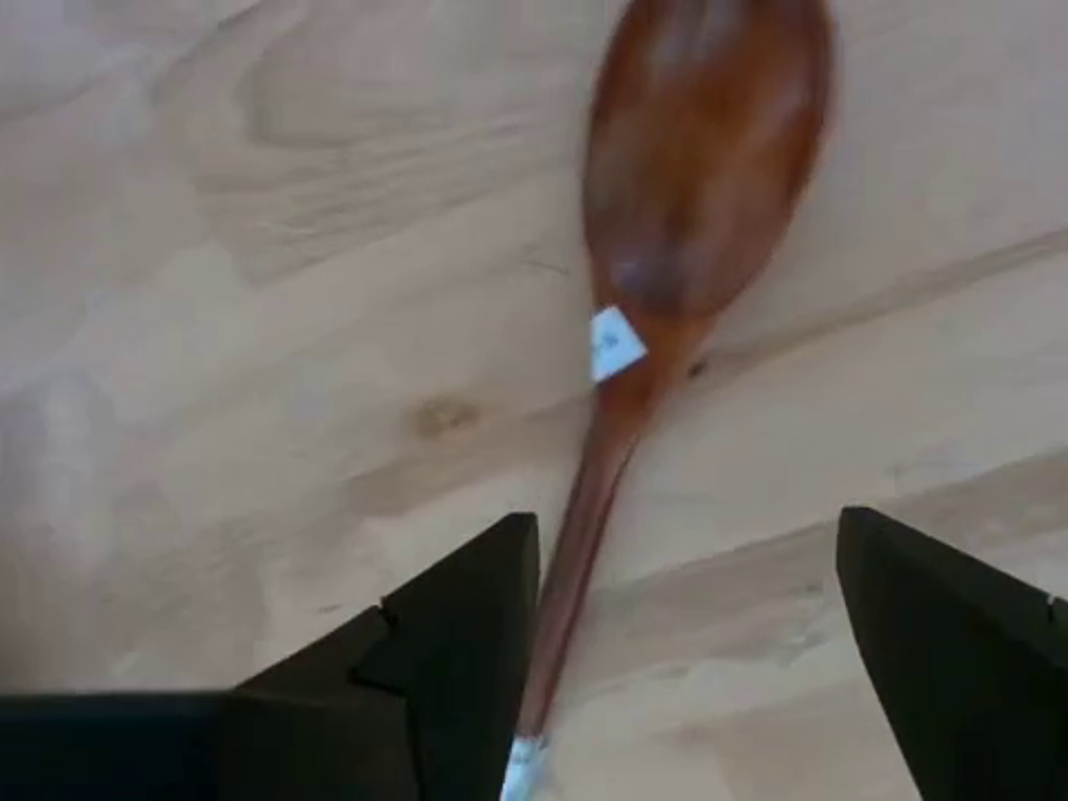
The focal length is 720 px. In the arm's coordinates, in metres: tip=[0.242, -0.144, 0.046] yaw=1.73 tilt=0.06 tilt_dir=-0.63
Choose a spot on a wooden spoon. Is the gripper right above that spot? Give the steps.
Wooden spoon: pixel (715, 74)
Spot straight below the gripper: (673, 404)
Gap right in the image ≈ 0.005 m
Gap up in the image ≈ 0.065 m
Image right, in the arm's axes = (cos(yaw), sin(yaw)) = (cos(1.73), sin(1.73)) = (-0.159, 0.987)
Image up, in the arm's axes = (-sin(yaw), cos(yaw)) = (-0.987, -0.159)
Move = gap right × image right + gap up × image up = 0.005 × (-0.159, 0.987) + 0.065 × (-0.987, -0.159) = (-0.065, -0.005) m
New position = tip + move = (0.242, -0.144) + (-0.065, -0.005) = (0.177, -0.149) m
Distance to move = √((-0.065)² + (-0.005)²) = 0.065 m
Lined up (within 0.02 m)? 0.065 ≥ 0.02, so no
